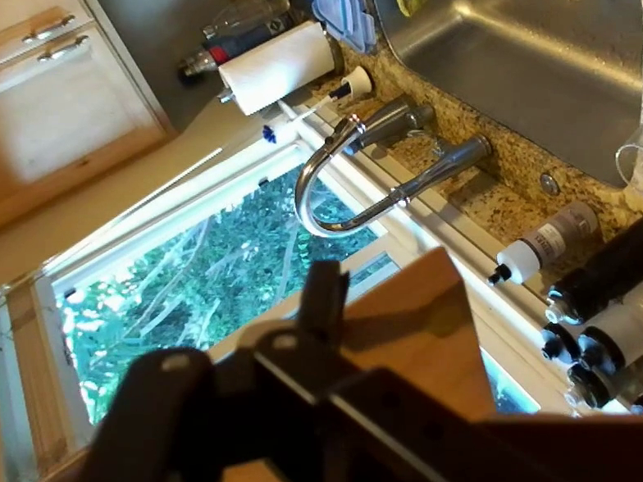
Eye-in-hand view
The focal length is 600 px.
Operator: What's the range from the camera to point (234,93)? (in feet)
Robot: 5.3 feet
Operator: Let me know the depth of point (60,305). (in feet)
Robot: 5.3 feet
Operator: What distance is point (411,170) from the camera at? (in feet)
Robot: 4.3 feet
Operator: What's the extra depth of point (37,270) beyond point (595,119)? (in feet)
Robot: 1.7 feet
